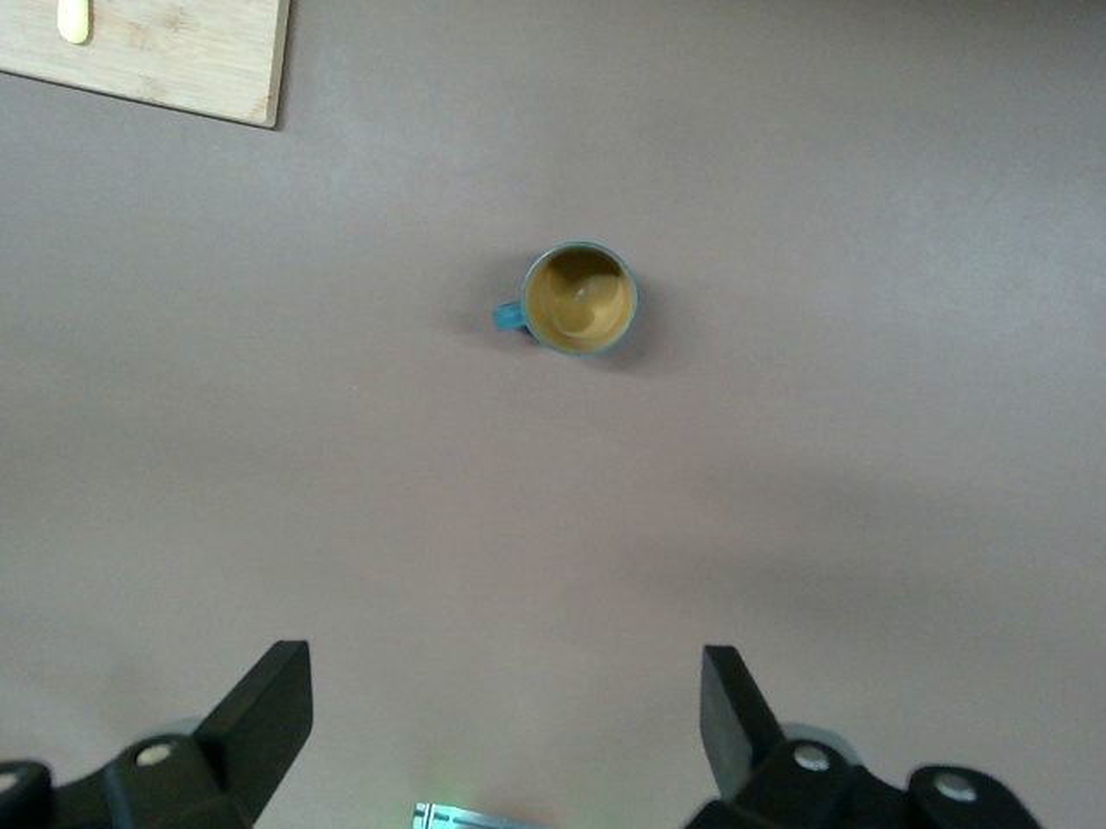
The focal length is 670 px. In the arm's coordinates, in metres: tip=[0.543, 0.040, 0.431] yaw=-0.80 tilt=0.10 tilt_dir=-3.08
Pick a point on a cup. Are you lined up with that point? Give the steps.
Cup: at (578, 306)
Where the gripper would land: (570, 392)
Gap right in the image ~ 0.006 m
Gap up in the image ~ 0.075 m
Image right, in the arm's axes = (cos(yaw), sin(yaw)) = (cos(-0.80), sin(-0.80)) = (0.697, -0.717)
Image up, in the arm's axes = (-sin(yaw), cos(yaw)) = (0.717, 0.697)
Move = gap right * image right + gap up * image up = 0.006 * (0.697, -0.717) + 0.075 * (0.717, 0.697) = (0.058, 0.048) m
New position = tip + move = (0.543, 0.040) + (0.058, 0.048) = (0.601, 0.088) m
Distance to move = sqrt(0.058**2 + 0.048**2) = 0.075 m
Lined up (within 0.02 m)? 0.075 >= 0.02, so no
